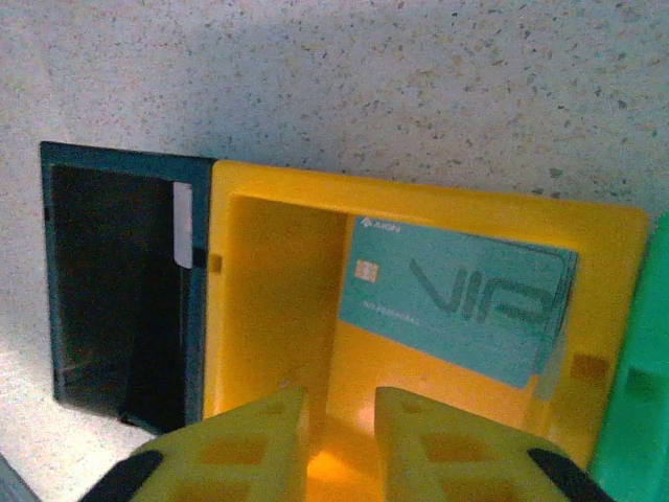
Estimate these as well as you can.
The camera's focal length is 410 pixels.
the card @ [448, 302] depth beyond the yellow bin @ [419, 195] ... 6.6 cm.
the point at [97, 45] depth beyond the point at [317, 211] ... 12.1 cm.
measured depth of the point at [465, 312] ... 16.4 cm.
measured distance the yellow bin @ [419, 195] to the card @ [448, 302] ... 7.8 cm.
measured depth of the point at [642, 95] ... 13.6 cm.
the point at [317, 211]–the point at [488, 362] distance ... 9.3 cm.
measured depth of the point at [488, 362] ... 16.4 cm.
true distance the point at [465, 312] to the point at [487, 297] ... 1.1 cm.
